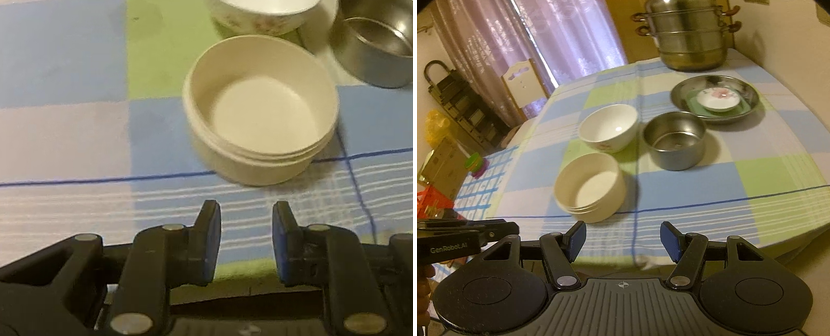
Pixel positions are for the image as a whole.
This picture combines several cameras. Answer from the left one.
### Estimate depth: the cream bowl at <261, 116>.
The distance between the lens and the cream bowl at <261, 116> is 33.8 cm.

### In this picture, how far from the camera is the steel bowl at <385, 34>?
The steel bowl at <385, 34> appears at a camera distance of 39.9 cm.

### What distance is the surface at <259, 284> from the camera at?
The depth of the surface at <259, 284> is 28.7 cm.

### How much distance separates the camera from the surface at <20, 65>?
The distance between the lens and the surface at <20, 65> is 35.1 cm.

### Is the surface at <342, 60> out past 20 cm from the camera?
yes

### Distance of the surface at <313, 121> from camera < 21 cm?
no

